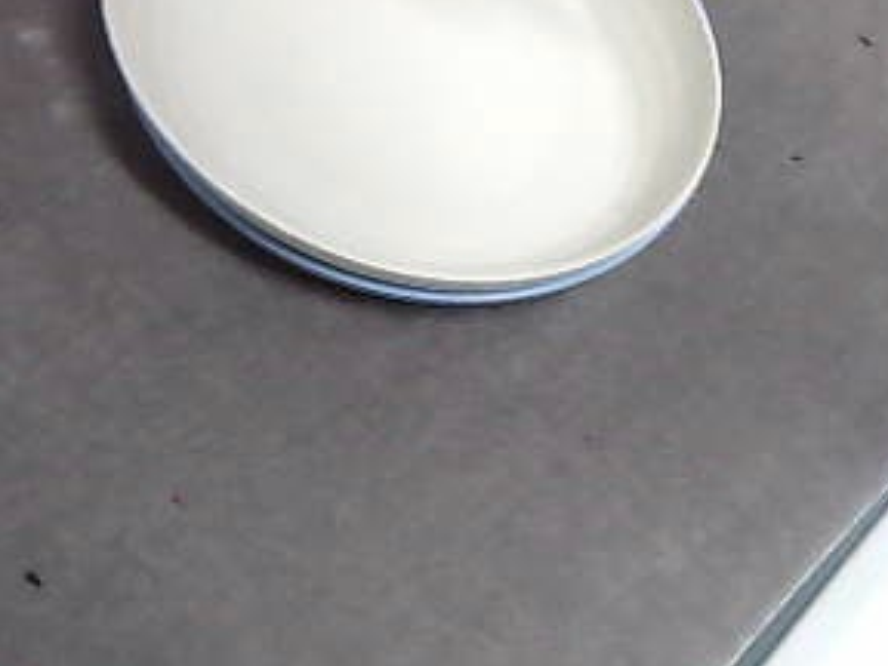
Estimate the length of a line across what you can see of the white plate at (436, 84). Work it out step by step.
Physical size ≈ 20.8 cm
Edge pixels: (108, 29), (718, 62)
Size in pixels = √((718 - 108)² + (62 - 29)²) = 611 px
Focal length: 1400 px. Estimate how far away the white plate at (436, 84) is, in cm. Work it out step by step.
Distance from the camera = focal length × physical size / size in pixels = 1400 × 20.8 / 611 = 47.7 cm
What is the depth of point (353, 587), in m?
0.398
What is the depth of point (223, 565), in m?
0.390
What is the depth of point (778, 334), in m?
0.496
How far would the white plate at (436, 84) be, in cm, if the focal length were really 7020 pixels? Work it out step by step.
Distance from the camera = focal length × physical size / size in pixels = 7020 × 20.8 / 611 = 239.0 cm
